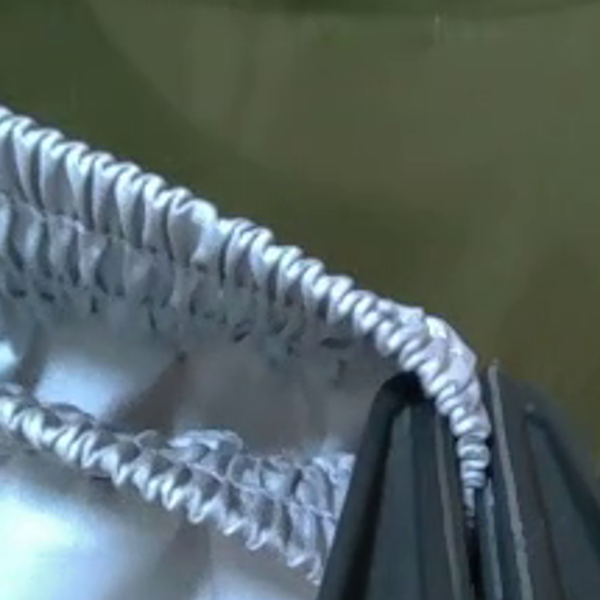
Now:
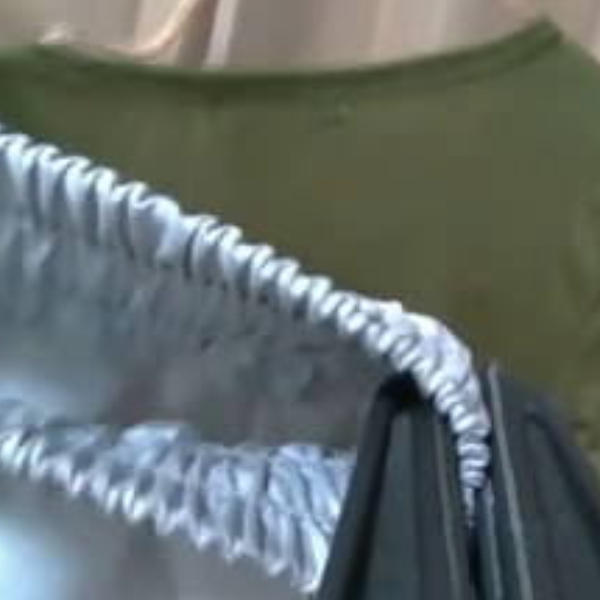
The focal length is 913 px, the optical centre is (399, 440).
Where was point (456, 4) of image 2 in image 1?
out of view
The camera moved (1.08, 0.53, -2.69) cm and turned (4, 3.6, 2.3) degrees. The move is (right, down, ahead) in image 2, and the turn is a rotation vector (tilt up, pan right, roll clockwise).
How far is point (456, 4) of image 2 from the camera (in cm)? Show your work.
Match in image 1: out of view, so can't triangulate
Depth ≈ 58.0 cm
